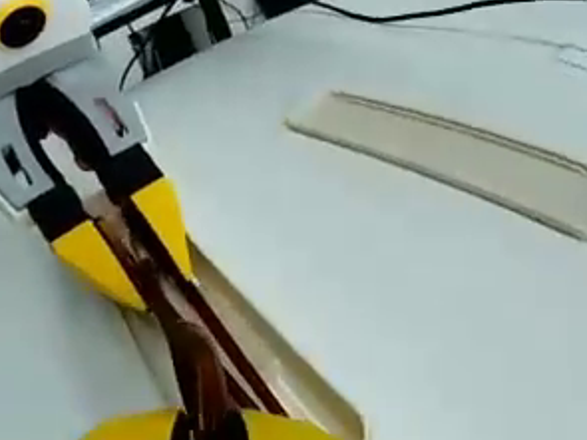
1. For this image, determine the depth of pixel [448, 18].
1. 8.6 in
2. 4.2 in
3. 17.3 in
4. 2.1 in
3
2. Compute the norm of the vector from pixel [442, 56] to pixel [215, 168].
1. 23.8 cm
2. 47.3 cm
1
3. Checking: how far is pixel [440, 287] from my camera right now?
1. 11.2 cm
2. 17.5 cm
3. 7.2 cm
2
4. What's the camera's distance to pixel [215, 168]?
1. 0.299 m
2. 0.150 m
1
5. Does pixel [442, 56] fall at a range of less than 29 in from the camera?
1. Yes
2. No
1
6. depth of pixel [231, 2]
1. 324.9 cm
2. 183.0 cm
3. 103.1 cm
2
